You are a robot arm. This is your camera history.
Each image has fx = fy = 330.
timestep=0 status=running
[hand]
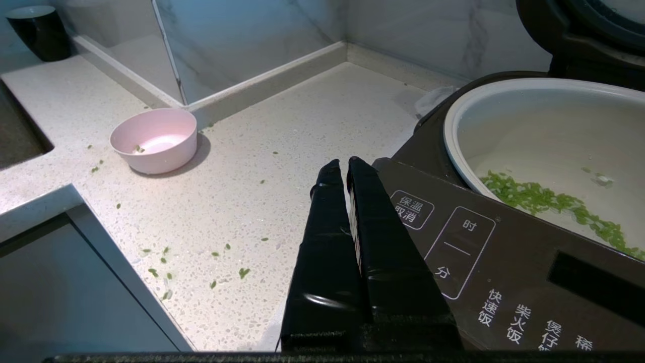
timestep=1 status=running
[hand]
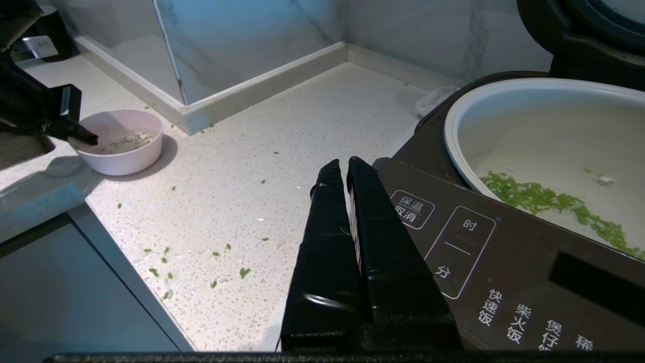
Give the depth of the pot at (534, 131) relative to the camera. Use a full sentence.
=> The pot at (534, 131) is at a depth of 34.0 centimeters.
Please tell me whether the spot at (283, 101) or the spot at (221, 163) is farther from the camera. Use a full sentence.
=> Looking at the spot at (283, 101) and the spot at (221, 163), the one further back is the spot at (283, 101).
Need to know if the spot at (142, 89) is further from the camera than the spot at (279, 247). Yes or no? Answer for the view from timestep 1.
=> yes
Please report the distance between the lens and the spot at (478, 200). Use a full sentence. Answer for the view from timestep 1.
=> The distance from the camera to the spot at (478, 200) is 17.1 centimeters.
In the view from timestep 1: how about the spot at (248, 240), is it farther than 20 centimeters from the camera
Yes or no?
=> yes
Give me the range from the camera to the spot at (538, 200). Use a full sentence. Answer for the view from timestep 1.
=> The spot at (538, 200) appears at a camera distance of 34.1 centimeters.
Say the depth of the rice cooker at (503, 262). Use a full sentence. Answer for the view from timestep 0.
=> The camera sees the rice cooker at (503, 262) at a depth of 15.0 centimeters.
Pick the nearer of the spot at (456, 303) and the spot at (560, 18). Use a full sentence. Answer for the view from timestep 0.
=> Between the spot at (560, 18) and the spot at (456, 303), the nearer to the camera turns out to be the spot at (456, 303).
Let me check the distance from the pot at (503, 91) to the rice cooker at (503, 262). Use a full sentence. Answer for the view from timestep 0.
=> The real-world distance between the pot at (503, 91) and the rice cooker at (503, 262) is approximately 22.0 centimeters.
